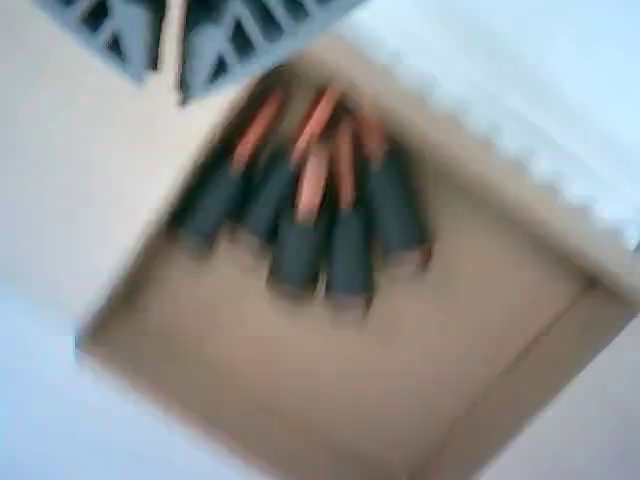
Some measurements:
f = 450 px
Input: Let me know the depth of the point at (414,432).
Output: About 33.6 cm
